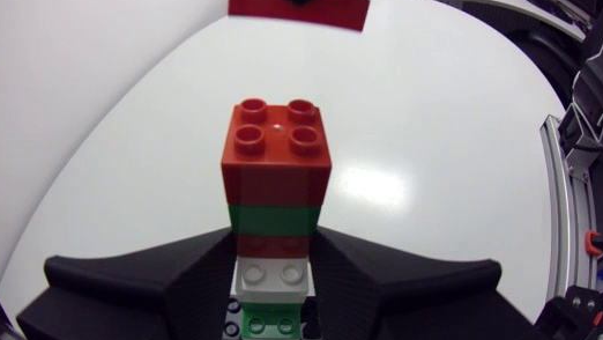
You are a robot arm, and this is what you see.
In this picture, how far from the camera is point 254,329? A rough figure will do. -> 12 cm.
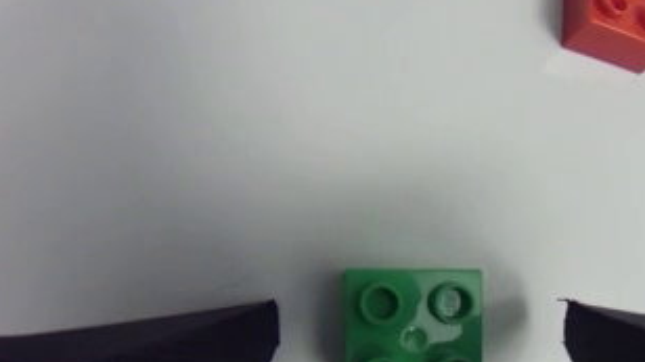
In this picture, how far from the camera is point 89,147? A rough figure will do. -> 13 cm.
